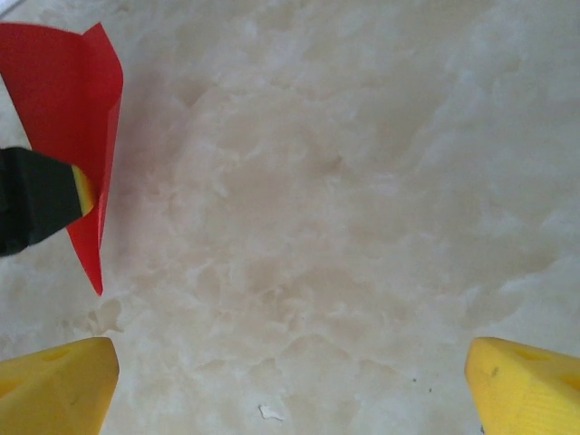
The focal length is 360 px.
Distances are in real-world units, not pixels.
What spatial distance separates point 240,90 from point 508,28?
17.5 centimetres

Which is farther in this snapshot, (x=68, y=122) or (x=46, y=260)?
(x=46, y=260)

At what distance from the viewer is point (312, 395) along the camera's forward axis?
0.199 metres

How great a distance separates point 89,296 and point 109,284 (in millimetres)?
26

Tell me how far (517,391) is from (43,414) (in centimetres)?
9.5

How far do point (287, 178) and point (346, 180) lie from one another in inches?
1.60

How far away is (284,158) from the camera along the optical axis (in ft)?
0.787

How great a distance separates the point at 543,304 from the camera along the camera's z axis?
6.31 inches

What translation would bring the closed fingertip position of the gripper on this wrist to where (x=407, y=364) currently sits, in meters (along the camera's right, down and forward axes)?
(0.059, 0.038, 0.088)

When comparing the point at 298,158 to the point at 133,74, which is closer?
the point at 298,158

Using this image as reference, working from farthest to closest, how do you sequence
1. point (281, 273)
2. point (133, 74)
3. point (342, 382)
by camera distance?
point (133, 74) > point (281, 273) > point (342, 382)

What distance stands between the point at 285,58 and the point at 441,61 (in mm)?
108

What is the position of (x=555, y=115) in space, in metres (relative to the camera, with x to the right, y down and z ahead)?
(0.130, -0.052, 0.173)

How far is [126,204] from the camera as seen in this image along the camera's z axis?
304 mm

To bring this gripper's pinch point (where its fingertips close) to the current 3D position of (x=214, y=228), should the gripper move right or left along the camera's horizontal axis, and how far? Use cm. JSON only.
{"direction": "left", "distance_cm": 5.5}

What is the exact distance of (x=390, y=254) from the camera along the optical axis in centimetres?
19.6

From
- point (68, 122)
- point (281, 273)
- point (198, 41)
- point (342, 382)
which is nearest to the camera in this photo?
point (342, 382)

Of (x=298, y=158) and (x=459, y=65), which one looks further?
(x=298, y=158)

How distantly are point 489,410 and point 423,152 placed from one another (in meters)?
0.144

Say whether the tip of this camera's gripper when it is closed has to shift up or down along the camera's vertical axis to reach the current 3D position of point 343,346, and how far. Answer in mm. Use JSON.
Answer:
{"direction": "down", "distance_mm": 34}

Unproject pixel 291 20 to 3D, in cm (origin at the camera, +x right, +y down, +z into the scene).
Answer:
(0.1, -14.8, 26.1)

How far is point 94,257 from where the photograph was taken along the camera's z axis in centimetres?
27.6

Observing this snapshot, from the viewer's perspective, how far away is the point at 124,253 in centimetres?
29.2

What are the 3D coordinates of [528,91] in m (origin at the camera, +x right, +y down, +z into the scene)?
(0.122, -0.067, 0.180)

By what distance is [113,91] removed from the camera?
0.283m

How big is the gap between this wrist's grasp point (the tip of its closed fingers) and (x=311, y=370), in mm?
121

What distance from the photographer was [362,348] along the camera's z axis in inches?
7.58
